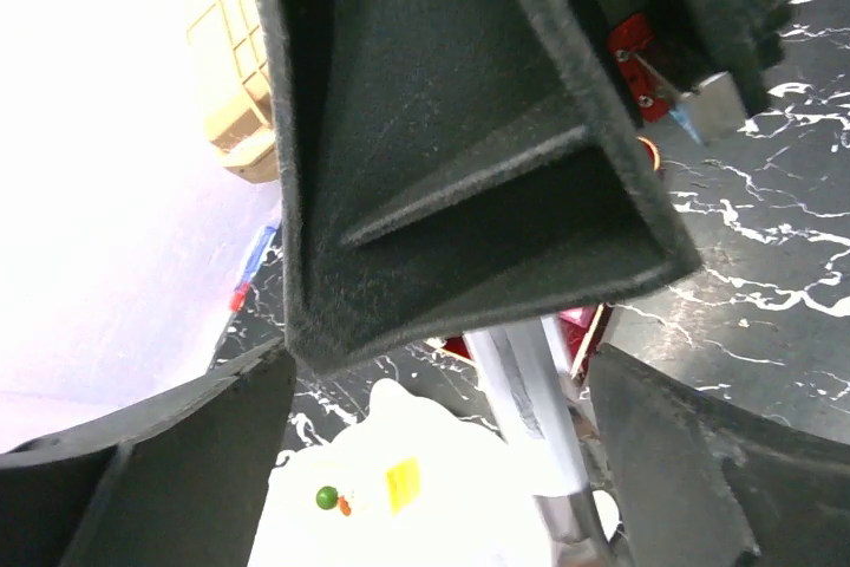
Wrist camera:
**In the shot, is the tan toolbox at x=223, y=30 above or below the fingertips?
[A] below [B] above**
[B] above

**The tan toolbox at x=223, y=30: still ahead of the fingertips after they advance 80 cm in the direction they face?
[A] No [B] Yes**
[A] No

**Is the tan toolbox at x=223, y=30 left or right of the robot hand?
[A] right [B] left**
[B] left

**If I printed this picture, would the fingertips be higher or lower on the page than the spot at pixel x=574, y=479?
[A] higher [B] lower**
[A] higher

